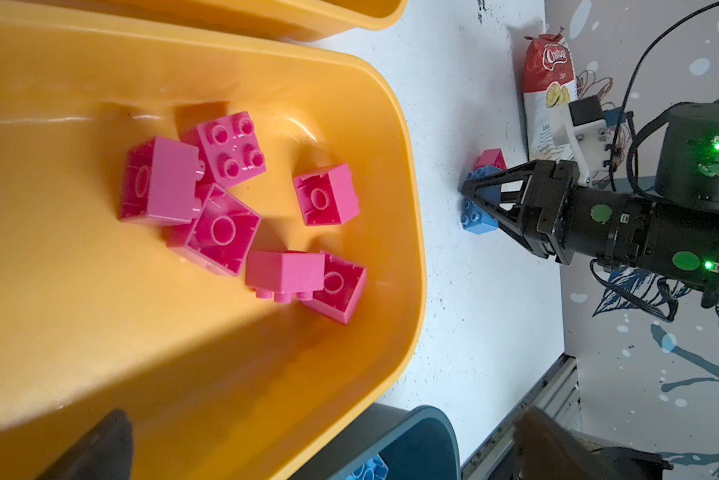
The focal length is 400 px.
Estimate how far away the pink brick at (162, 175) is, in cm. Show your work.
Physical size ≈ 3.3 cm
Endpoints: (158, 225), (166, 139)
Size in the image = √((166 - 158)² + (225 - 139)²) = 86 px
Depth = focal length × physical size / size in the image = 400 × 3.3 / 86 = 15.3 cm
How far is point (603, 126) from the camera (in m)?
0.385
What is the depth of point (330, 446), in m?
0.200
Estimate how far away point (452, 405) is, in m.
0.395
